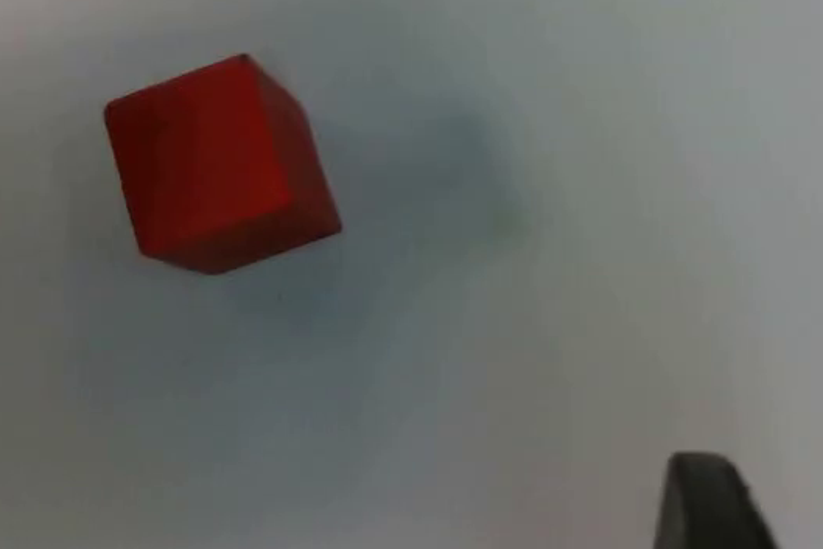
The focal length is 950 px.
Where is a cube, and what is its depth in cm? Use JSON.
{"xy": [221, 164], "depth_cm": 28.3}
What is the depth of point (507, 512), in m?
0.299
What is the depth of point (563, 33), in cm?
32.9
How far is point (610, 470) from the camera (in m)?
0.295
